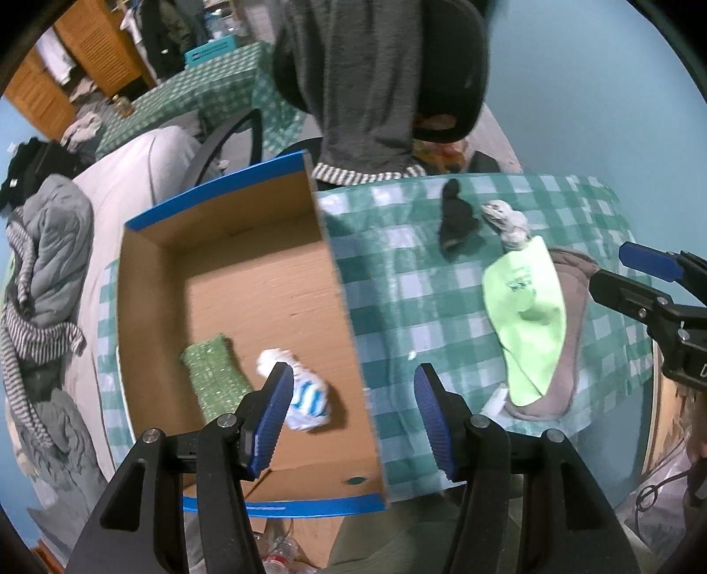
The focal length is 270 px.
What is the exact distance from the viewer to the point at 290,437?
0.269 meters

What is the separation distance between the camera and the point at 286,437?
0.269 metres

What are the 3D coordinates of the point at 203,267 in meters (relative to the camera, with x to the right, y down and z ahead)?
(-0.193, -0.041, 0.315)

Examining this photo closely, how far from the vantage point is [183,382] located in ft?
0.906

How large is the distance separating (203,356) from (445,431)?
11.37 inches

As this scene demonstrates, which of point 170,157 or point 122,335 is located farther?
point 170,157

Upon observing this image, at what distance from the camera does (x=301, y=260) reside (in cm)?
30.9

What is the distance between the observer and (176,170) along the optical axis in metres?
0.779

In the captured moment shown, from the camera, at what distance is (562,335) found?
0.219 metres

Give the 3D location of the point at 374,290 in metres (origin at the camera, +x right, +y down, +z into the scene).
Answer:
(0.026, -0.009, 0.300)

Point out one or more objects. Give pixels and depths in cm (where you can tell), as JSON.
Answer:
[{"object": "green knitted cloth", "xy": [214, 375], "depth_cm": 27.2}, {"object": "balled white-and-blue striped sock", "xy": [305, 398], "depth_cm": 21.6}, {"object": "small white scrap", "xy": [495, 400], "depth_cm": 25.7}, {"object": "sofa", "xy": [128, 177]}, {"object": "cardboard box", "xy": [265, 302], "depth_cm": 30.2}, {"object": "green checked tablecloth", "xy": [398, 287], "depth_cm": 30.0}]

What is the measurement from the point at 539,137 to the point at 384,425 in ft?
2.613

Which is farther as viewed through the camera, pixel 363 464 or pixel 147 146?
pixel 147 146

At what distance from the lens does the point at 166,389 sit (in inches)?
9.56

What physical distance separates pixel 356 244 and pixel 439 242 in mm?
96

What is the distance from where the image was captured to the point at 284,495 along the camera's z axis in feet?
0.626

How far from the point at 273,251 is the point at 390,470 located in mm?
291
